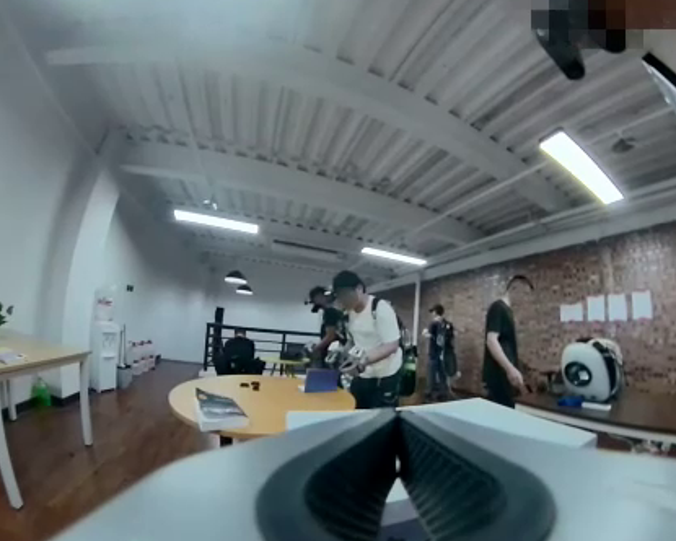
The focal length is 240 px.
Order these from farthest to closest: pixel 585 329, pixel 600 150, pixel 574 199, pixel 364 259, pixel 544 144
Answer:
pixel 364 259 → pixel 574 199 → pixel 585 329 → pixel 600 150 → pixel 544 144

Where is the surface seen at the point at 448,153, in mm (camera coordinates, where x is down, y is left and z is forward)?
(-1178, -1043, 2158)

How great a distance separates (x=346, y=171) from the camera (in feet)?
9.045

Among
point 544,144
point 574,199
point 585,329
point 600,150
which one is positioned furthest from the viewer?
point 574,199

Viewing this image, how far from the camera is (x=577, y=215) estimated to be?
191.0 centimetres

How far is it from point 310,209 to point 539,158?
3.078 meters

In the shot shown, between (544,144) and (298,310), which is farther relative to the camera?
(298,310)

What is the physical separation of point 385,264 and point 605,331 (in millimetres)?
3741

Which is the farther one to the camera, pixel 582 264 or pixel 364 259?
pixel 364 259

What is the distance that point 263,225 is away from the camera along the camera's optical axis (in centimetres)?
438.4

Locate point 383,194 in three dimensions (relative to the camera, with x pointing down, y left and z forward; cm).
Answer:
(-98.2, -56.2, 306.9)

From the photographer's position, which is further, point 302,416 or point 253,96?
point 253,96

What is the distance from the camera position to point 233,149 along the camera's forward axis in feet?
8.355

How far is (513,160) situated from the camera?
1850 mm

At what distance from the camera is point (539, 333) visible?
2.376 meters

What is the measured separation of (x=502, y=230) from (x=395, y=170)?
214.6cm

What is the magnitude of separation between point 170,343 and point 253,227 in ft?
9.579

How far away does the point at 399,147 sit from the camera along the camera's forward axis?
7.293ft

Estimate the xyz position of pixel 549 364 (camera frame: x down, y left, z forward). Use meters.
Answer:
(1.118, -2.528, 2.146)

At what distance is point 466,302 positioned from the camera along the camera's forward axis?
3754 millimetres

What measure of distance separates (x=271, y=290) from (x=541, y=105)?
493.2 centimetres

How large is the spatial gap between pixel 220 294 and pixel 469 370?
4805mm

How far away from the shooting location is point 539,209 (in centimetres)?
257.3
